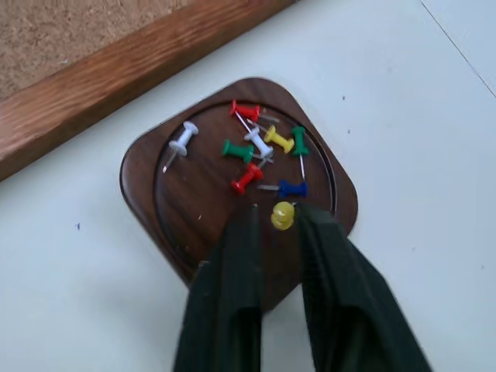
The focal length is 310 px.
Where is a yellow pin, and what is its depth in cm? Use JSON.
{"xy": [282, 215], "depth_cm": 11.0}
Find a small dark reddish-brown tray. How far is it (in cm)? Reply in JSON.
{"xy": [155, 181], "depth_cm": 12.2}
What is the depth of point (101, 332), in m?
0.112
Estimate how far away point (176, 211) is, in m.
0.123
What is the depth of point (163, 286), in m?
0.121
